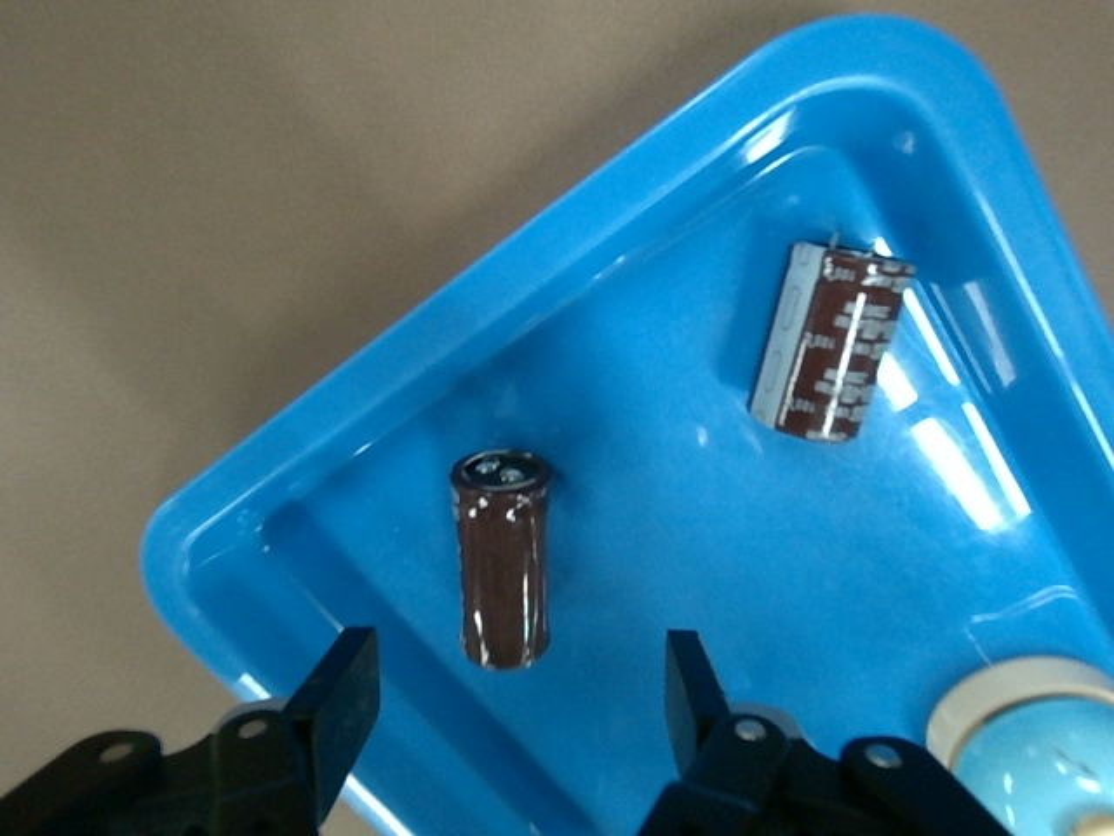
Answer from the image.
Along its longest axis, how long is the brown capacitor in centimeters? Return JSON.
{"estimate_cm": 6.6}
Please estimate how far the tray located at column 524, row 260 lies from the brown capacitor located at column 505, row 556. Use centimeters. Return JSON.
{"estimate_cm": 8.3}
So how far away from us is the brown capacitor in this picture in centimeters? Return JSON.
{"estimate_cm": 19.1}
